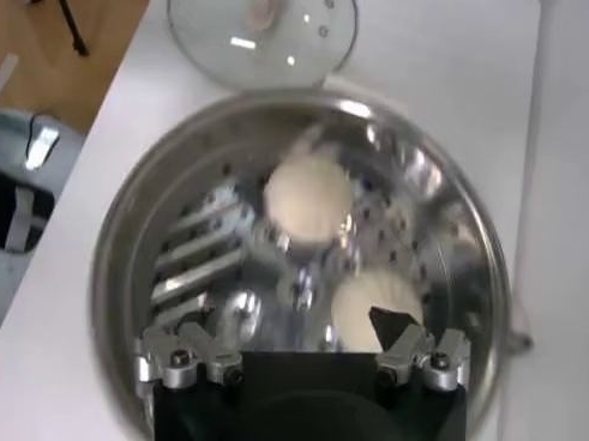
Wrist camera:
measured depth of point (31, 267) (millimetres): 449
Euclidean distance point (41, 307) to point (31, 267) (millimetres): 49
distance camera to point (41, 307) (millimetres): 439
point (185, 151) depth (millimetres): 313
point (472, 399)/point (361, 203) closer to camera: point (472, 399)
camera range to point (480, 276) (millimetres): 307
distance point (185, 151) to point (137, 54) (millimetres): 319
